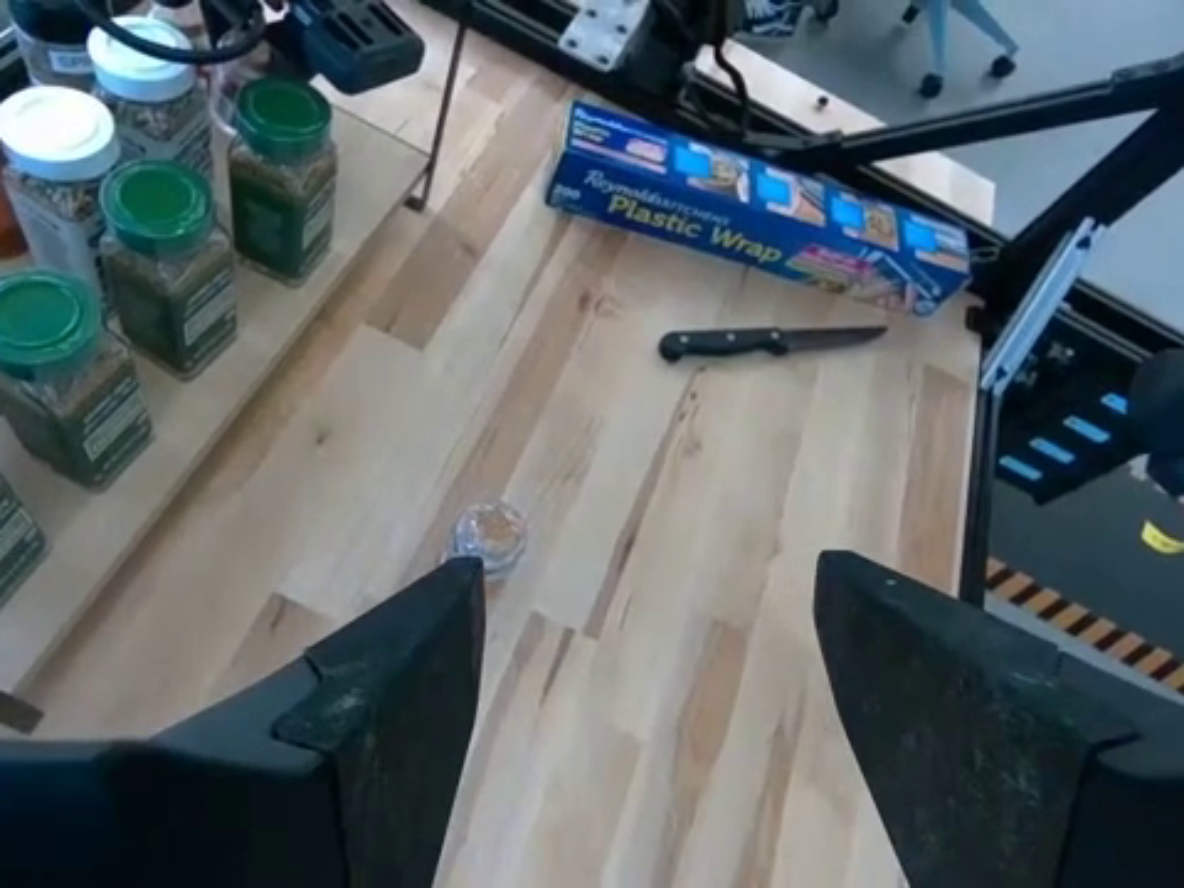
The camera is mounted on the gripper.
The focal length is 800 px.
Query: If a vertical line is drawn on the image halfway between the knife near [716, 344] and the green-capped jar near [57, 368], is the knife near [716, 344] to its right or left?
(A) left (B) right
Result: (B) right
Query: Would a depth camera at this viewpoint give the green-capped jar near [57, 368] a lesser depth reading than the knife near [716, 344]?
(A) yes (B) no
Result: (A) yes
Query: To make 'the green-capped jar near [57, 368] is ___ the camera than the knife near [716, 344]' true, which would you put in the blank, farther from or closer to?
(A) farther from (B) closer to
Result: (B) closer to
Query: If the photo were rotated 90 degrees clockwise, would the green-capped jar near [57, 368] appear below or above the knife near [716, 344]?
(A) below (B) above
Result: (B) above
